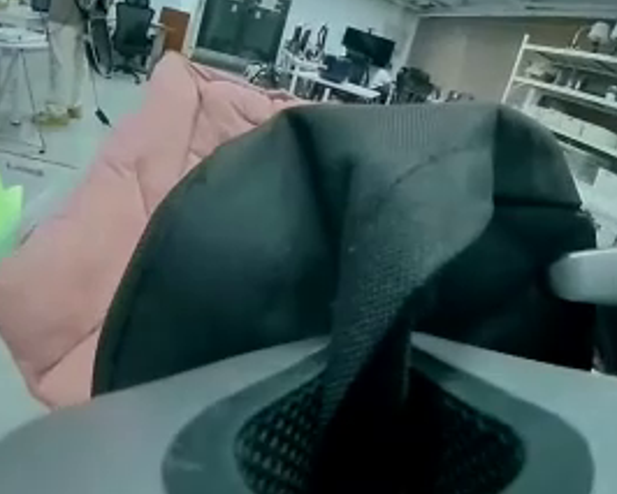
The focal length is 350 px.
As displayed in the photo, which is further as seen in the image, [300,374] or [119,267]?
[119,267]

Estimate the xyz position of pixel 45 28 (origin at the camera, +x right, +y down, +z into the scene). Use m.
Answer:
(-1.856, -1.347, 1.827)

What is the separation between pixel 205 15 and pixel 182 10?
26.87 inches

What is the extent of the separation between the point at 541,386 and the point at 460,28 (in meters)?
6.05

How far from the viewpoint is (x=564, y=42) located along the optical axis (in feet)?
9.76

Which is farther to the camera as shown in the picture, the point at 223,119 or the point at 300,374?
the point at 223,119

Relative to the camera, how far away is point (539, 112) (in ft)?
10.62

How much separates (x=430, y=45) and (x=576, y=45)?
2.80m

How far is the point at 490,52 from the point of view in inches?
156.98

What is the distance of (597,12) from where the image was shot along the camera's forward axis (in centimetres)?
259.6

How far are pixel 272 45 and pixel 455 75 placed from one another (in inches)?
118.56

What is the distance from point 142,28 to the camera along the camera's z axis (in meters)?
3.88

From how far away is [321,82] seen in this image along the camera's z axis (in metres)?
2.77

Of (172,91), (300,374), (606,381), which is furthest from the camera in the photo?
(172,91)

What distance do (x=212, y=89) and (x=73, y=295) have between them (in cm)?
58.4

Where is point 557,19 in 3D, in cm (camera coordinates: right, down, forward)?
(309.4, -272.0, 305.9)

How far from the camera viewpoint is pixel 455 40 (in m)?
4.56

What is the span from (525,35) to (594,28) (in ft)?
3.82

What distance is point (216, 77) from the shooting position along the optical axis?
0.86 metres

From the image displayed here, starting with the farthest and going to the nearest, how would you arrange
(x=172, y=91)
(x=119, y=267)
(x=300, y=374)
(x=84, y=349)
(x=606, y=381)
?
(x=172, y=91) → (x=119, y=267) → (x=84, y=349) → (x=300, y=374) → (x=606, y=381)

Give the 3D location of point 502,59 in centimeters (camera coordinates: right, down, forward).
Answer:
(263.5, -249.3, 383.5)

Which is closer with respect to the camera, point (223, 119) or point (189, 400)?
point (189, 400)

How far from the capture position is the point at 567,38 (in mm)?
2938
